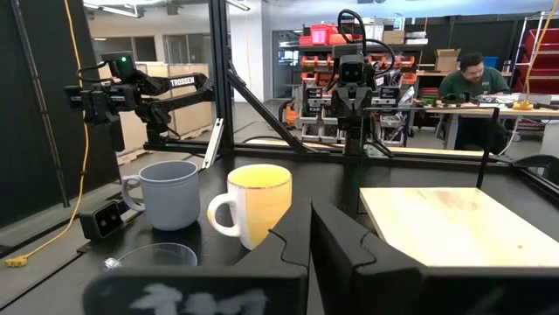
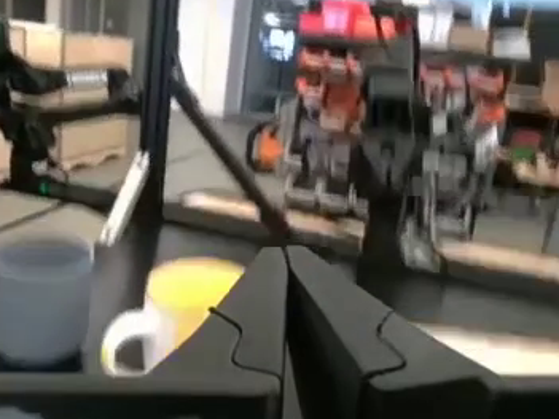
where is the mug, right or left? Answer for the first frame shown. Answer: left
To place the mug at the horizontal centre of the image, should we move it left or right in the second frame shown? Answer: right
